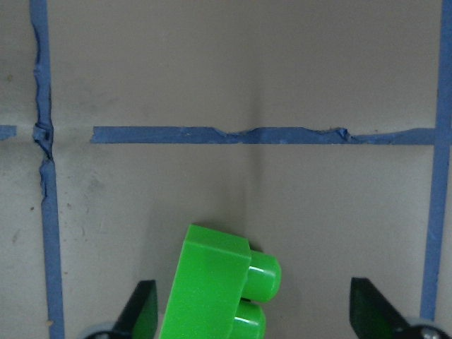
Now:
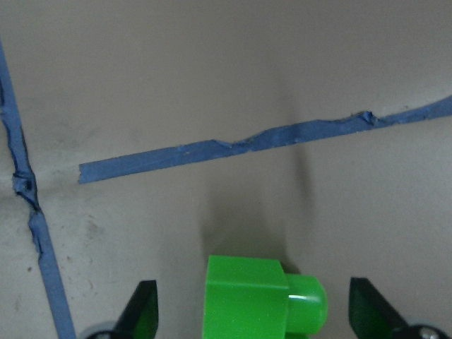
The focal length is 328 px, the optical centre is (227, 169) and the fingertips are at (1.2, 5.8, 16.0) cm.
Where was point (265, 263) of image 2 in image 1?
[235, 238]
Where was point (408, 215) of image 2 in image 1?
[362, 220]
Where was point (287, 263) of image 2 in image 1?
[253, 242]
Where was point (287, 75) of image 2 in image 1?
[283, 85]
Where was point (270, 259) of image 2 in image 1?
[240, 236]
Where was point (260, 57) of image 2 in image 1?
[263, 65]
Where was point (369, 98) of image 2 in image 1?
[347, 118]
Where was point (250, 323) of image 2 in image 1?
[214, 282]
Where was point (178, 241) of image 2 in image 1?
[165, 207]
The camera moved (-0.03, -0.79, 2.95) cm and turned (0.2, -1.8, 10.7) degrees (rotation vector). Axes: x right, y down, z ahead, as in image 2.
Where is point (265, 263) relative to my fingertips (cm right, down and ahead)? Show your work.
In image 1: (235, 238)
Lens distortion: small
Corrected for the turn = (235, 238) rotated by (-0.2, 1.8, -10.7) degrees = (258, 236)
Shift in y = 236 - 263 = -27 px
Pixels from centre = 236 - 169 = 67 px
Depth = (focal length × move down - pixels from centre × move ahead) / shift = (328 × (-0.79) - 67 × 2.95) / (-27) = (-259.12 - 197.65) / (-27) = -456.77 / (-27) = 16.9 cm
Right of the camera = (x - centre x) × depth / focal length = (265 - 227) × 16.9 / 328 = 2.0 cm
Down from the camera = (y - centre y) × depth / focal length = (263 - 169) × 16.9 / 328 = 4.8 cm
From the fingertips = (right, down, depth) - fingertips = (2.0, 4.8, 16.9) - (1.2, 5.8, 16.0) = (0.8, -1.0, 0.9) cm
Would closing now pinch that exact spot? maybe
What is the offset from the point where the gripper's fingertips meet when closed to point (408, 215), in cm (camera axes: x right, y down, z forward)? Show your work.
In image 1: (362, 220)
Lens distortion: small
Corrected for the turn = (362, 220) rotated by (-0.2, 1.8, -10.7) degrees = (382, 195)
Shift in x = 382 - 408 = -26 px
Pixels from centre = 382 - 227 = 155 px
Depth = (focal length × move right - pixels from centre × move ahead) / shift = (328 × (-0.03) - 155 × 2.95) / (-26) = (-9.84 - 457.25) / (-26) = -467.09 / (-26) = 18.0 cm
Right of the camera = (x - centre x) × depth / focal length = (408 - 227) × 18.0 / 328 = 9.9 cm
Down from the camera = (y - centre y) × depth / focal length = (215 - 169) × 18.0 / 328 = 2.5 cm
From the fingertips = (right, down, depth) - fingertips = (9.9, 2.5, 18.0) - (1.2, 5.8, 16.0) = (8.7, -3.3, 2.0) cm
Would closing now pinch that exact spot? no
